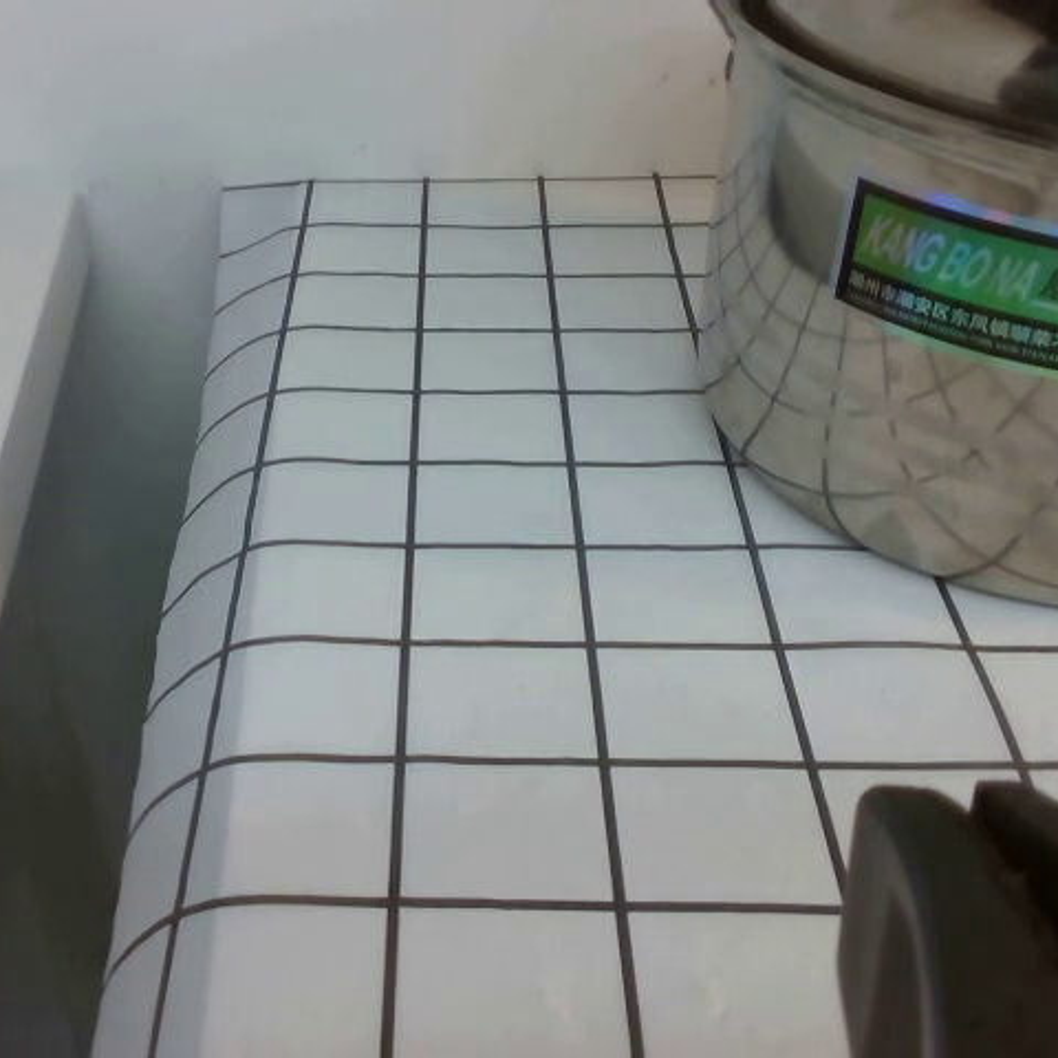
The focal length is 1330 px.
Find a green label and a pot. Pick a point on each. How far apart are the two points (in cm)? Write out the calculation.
Green label: pixel (1010, 292), depth ≈ 29.8 cm
Pot: pixel (922, 314), depth ≈ 31.4 cm
Offset in the image plane ≈ 1.4 cm
Depth offset = 31.4 − 29.8 = 1.6 cm
Total distance = √(offset in the image plane² + depth offset²) = √(1.4² + 1.6²) = 2.1 cm
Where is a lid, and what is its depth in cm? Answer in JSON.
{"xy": [1045, 65], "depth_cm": 27.5}
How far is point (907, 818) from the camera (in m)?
0.103
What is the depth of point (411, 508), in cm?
35.9
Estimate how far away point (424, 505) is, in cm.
36.0
